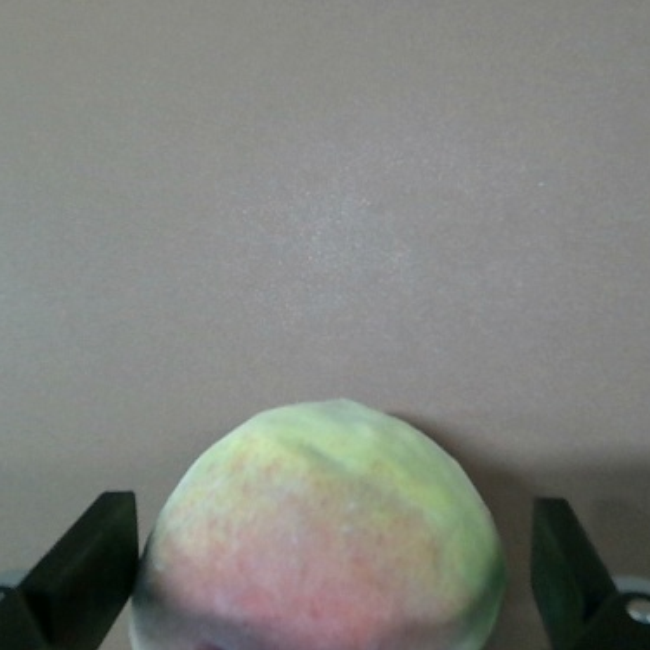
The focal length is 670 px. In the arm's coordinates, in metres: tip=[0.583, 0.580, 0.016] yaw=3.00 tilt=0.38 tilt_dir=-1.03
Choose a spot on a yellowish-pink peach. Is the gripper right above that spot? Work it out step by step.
Yellowish-pink peach: at (321, 541)
Where the gripper would land: (341, 510)
Error right in the image ≈ 0.010 m, ignoring height (the point only appears left of the landing spot because of the viewpoint)
Error up in the image ≈ 0.001 m
Image right, in the arm's axes = (cos(yaw), sin(yaw)) = (cos(3.00), sin(3.00)) = (-0.990, 0.141)
Image up, in the arm's axes = (-sin(yaw), cos(yaw)) = (-0.141, -0.990)
Move = error right · image right + error up · image up = 0.010 · (-0.990, 0.141) + 0.001 · (-0.141, -0.990) = (-0.010, 0.000) m
Goal = tip + move = (0.583, 0.580) + (-0.010, 0.000) = (0.573, 0.580) m
Length of the move = √((-0.010)² + 0.000²) = 0.010 m
Lined up (within 0.02 m)? 0.010 < 0.02, so yes
